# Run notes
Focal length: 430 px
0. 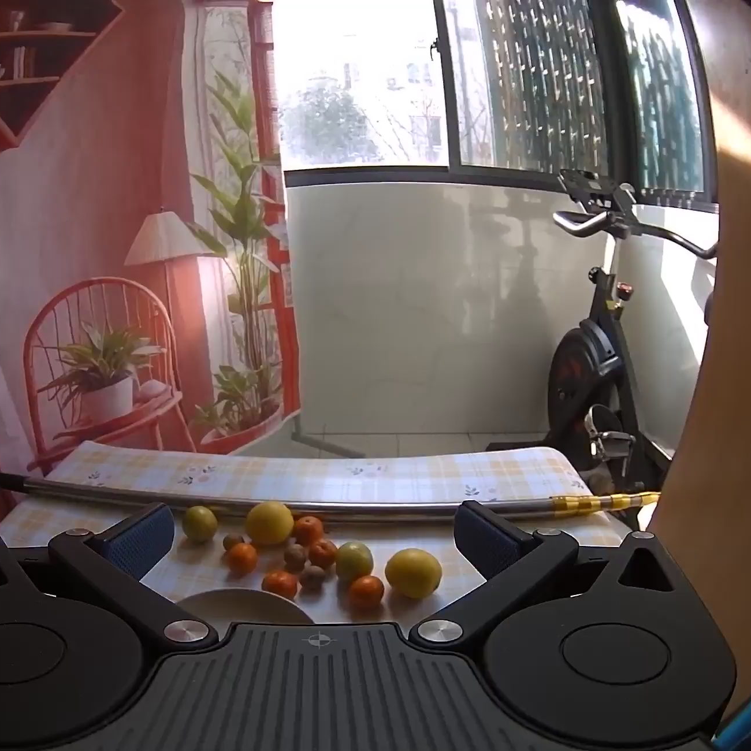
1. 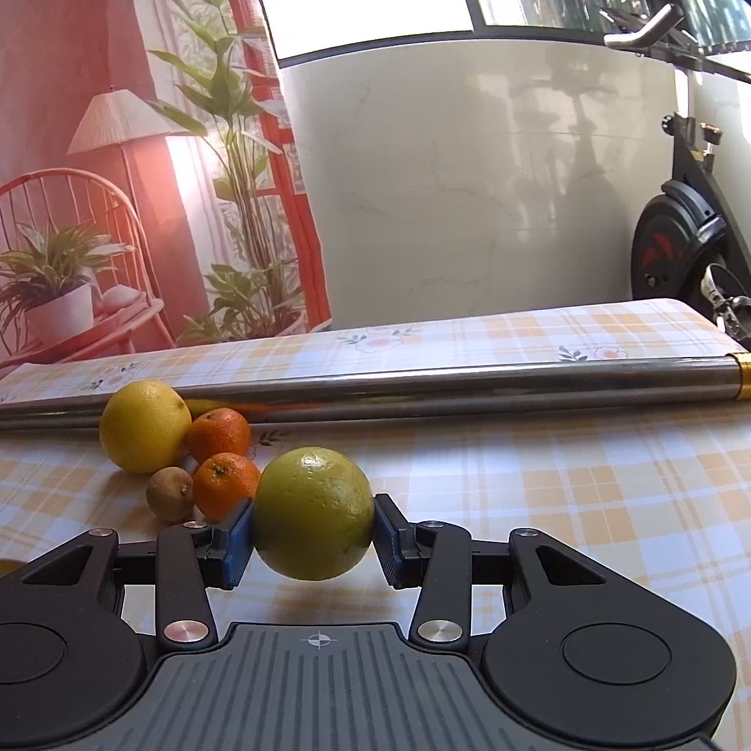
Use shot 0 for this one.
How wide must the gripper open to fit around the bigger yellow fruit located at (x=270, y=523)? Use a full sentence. A gripper closing on the bigger yellow fruit located at (x=270, y=523) needs an opening of about 6.2 cm.
